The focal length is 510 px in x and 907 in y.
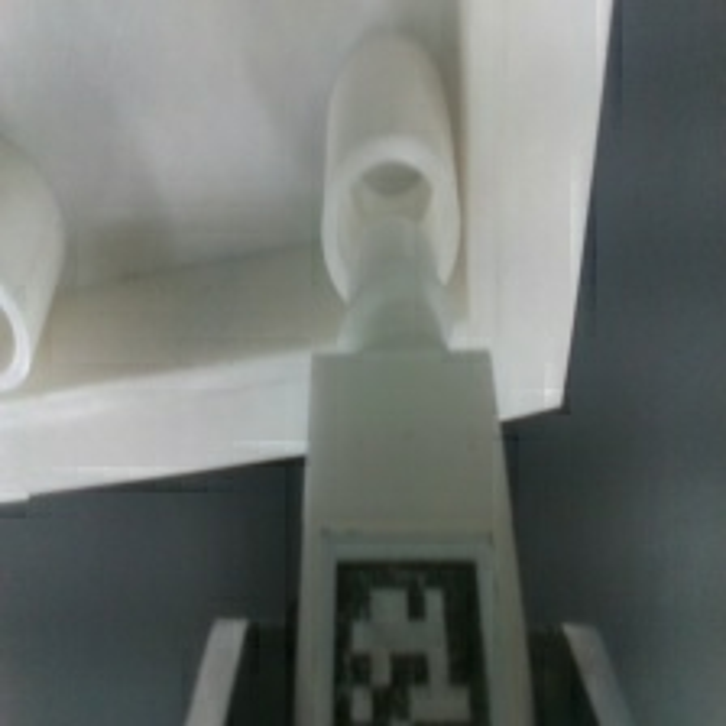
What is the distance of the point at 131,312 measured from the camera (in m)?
0.153

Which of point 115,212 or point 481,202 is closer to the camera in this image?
point 481,202

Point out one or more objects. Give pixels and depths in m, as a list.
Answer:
- round post [397,189]: 0.141 m
- panel [196,364]: 0.142 m

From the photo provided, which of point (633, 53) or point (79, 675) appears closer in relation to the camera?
point (633, 53)

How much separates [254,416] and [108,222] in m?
0.054

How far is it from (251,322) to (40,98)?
6.3 centimetres

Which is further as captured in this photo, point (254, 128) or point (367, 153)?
point (254, 128)

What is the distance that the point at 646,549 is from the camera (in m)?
0.230

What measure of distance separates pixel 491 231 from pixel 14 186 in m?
0.125

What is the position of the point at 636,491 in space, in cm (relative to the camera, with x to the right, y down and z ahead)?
(11.2, 3.1, 21.3)

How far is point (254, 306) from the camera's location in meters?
0.148

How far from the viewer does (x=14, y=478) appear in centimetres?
16.0

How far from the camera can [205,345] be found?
5.68 inches

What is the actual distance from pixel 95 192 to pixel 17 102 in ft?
0.072

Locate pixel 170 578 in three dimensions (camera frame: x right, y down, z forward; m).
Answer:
(-0.092, 0.058, 0.239)

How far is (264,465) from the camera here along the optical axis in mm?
209

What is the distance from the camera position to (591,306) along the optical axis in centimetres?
17.2

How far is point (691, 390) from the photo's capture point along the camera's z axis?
18.8 centimetres
